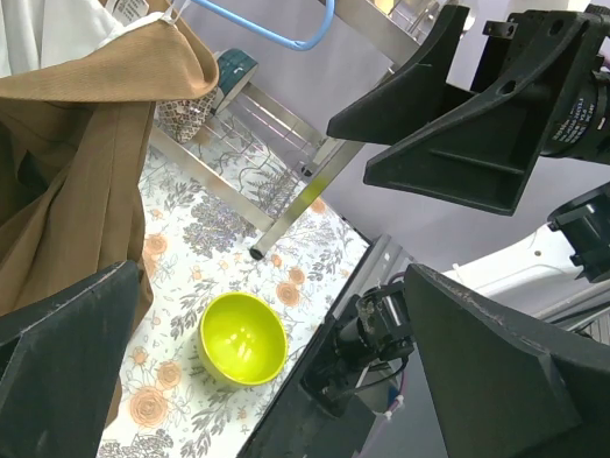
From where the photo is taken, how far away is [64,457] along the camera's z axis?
0.098 metres

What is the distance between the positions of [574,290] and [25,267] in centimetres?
81.0

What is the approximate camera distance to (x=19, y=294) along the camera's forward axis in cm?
35.6

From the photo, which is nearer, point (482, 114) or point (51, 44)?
point (482, 114)

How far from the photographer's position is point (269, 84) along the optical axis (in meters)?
0.838

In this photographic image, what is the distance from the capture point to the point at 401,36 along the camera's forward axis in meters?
0.454

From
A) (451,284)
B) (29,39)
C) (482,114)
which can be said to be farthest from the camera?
(29,39)

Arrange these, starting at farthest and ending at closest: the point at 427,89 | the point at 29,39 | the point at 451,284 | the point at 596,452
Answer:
the point at 29,39 > the point at 427,89 > the point at 451,284 > the point at 596,452

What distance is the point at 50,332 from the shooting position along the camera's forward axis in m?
0.091

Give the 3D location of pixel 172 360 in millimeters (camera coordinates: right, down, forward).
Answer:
(-151, 150, 516)

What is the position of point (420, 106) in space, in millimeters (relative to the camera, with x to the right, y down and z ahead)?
(79, -84, 316)

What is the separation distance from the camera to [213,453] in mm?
486

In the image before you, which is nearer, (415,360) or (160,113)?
(160,113)

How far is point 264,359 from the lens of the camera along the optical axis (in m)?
0.546

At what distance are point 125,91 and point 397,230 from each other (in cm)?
70.3

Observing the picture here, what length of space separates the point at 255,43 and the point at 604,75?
25.87 inches

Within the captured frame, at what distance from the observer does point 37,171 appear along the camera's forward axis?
1.313 feet

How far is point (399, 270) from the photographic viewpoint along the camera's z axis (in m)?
0.866

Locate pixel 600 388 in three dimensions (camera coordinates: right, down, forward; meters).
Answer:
(0.040, 0.022, 0.065)

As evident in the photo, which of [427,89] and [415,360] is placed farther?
[415,360]

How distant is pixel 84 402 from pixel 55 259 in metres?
0.258

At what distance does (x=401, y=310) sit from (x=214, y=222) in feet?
0.956

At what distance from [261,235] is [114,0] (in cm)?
41.1
